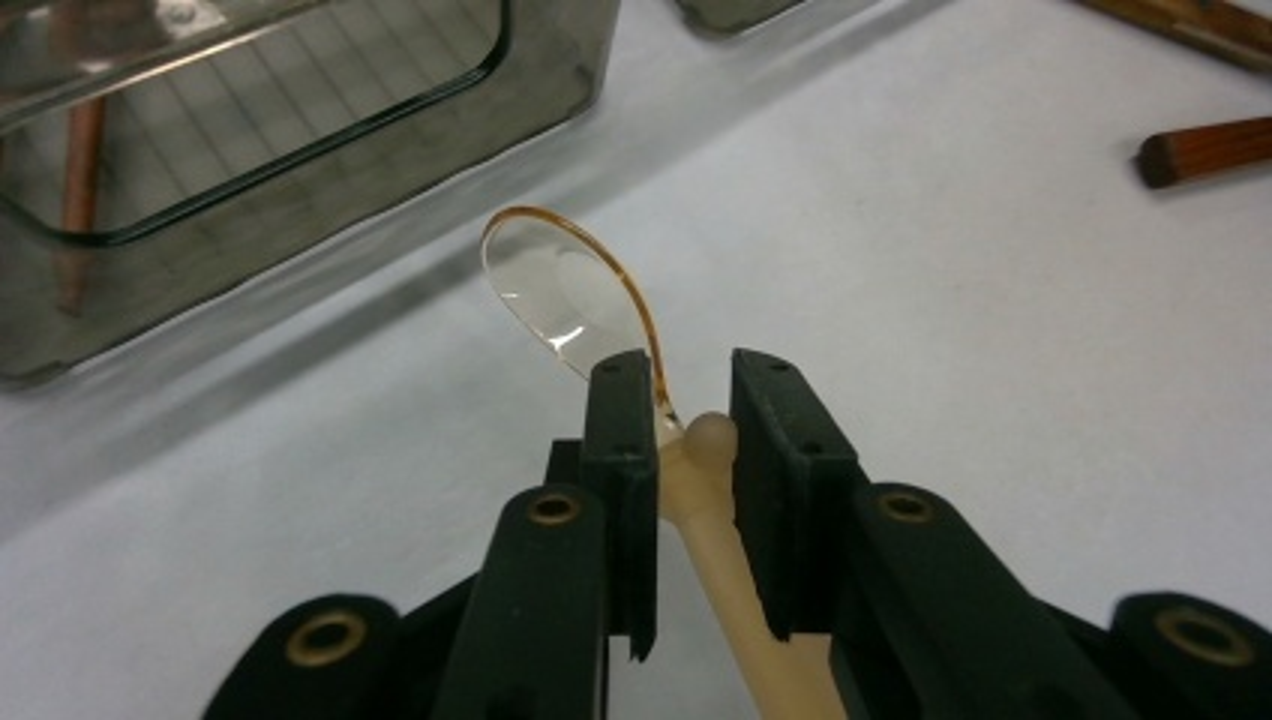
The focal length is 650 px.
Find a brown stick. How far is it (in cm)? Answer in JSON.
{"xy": [1195, 154], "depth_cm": 19.4}
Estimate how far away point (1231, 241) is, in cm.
20.0
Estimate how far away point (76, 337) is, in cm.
12.2
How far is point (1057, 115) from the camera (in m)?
0.204
